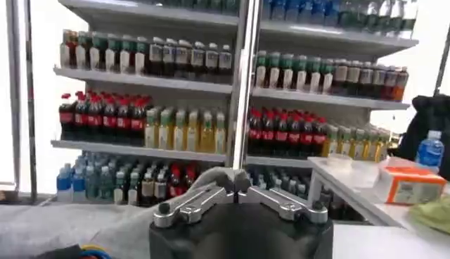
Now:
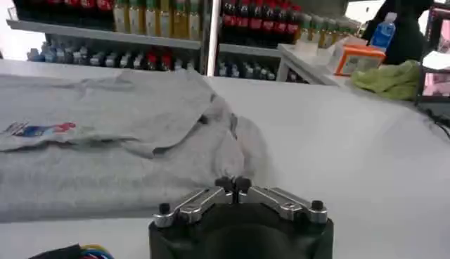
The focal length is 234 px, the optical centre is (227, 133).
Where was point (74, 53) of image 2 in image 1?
[103, 167]
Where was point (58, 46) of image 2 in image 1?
[91, 158]
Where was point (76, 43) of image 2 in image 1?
[107, 155]
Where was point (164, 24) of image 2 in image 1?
[191, 139]
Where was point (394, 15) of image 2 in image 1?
[438, 133]
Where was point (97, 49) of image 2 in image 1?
[125, 161]
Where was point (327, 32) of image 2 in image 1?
[356, 141]
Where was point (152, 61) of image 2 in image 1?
[176, 174]
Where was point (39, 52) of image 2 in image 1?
[72, 166]
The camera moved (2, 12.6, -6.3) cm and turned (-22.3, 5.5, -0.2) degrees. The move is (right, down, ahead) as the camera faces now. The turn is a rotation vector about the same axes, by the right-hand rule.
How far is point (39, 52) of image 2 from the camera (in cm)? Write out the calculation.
Same point in image 1: (72, 166)
Lens distortion: small
With the camera's turn undone = (72, 166) rotated by (22.3, -5.5, 0.2) degrees = (33, 72)
Parallax in y = 72 - 52 = 20 px
Pixels from centre = 72 - 133 = -61 px
Depth = (focal length · move down - pixels from centre · move ahead) / parallax = (234 · 12.6 - (-61) · (-6.3)) / 20 = (2948.4 - 384.3) / 20 = 2564.1 / 20 = 128.2 cm
